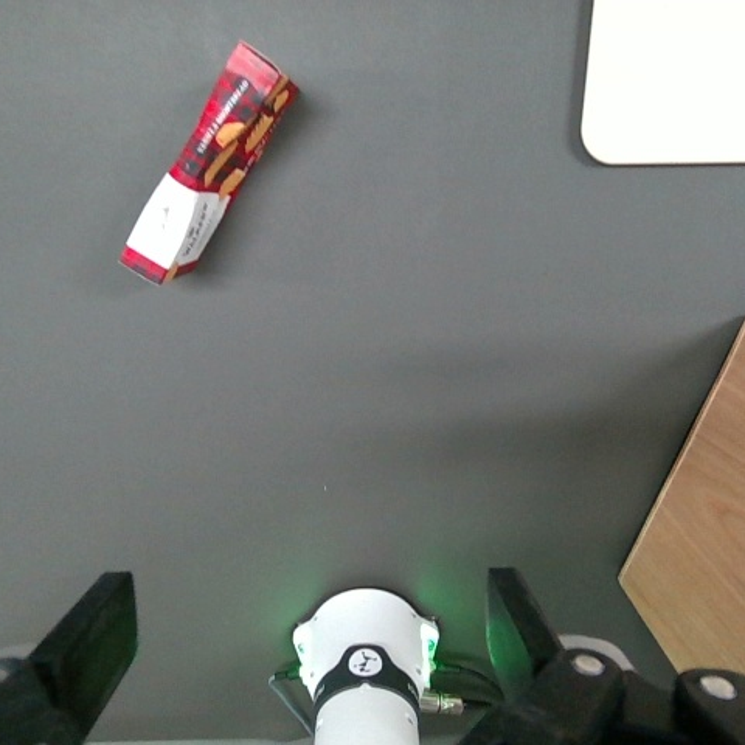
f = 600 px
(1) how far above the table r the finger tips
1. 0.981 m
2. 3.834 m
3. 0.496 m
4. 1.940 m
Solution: 3. 0.496 m
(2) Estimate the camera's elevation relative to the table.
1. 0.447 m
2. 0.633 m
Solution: 2. 0.633 m
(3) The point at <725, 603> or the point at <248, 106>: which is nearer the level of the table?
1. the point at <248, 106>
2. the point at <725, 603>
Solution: 1. the point at <248, 106>
